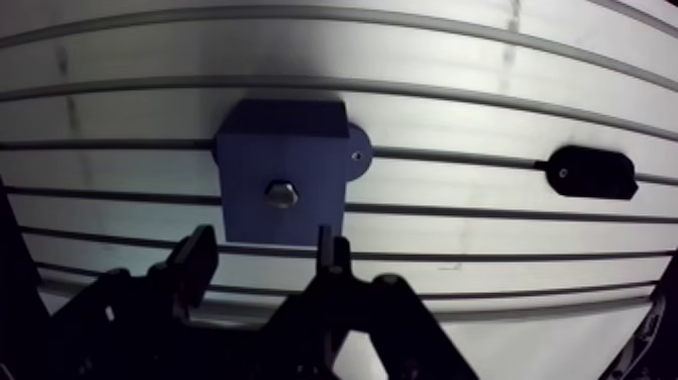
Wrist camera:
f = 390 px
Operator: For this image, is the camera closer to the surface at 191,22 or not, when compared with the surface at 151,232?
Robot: Yes.
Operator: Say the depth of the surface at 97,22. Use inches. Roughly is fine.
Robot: 9
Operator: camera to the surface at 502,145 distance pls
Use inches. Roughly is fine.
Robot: 11
